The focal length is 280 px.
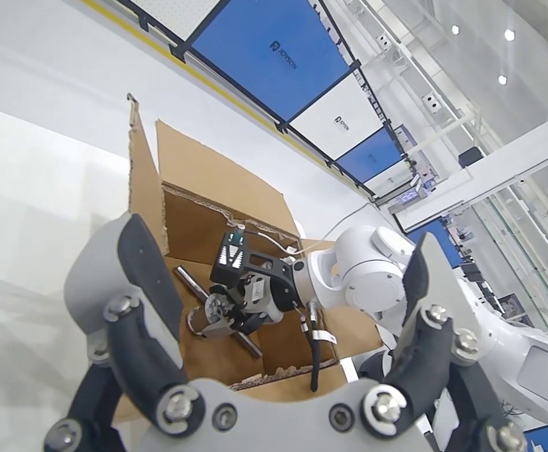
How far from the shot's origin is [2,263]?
0.308 meters

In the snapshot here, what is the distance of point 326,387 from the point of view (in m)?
0.383

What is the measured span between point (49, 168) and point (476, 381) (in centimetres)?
52.1

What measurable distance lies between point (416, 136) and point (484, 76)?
1755 millimetres

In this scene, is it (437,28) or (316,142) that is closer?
(316,142)

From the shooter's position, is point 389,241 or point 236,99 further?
point 236,99

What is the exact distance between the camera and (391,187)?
17.725 feet

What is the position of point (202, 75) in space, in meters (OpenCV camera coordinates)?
(-0.630, -1.320, 2.400)

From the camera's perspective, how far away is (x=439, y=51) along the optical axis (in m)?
5.645

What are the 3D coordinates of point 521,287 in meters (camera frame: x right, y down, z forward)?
(5.253, 1.323, 5.548)

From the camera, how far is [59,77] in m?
1.268

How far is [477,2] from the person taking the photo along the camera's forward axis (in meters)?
4.609

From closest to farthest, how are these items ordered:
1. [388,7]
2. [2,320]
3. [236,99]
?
[2,320] → [236,99] → [388,7]

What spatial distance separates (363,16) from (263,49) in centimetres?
399.6

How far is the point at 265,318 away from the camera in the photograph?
0.380 metres

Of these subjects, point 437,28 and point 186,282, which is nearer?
point 186,282

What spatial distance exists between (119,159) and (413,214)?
19.102ft

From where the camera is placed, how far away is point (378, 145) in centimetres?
418.2

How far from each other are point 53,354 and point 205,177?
0.281 meters

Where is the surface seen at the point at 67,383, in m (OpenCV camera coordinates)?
(-0.230, 0.175, 0.302)

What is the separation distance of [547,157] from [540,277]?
2.826m

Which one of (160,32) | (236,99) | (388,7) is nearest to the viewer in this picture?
(160,32)

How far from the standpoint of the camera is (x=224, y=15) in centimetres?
209.6
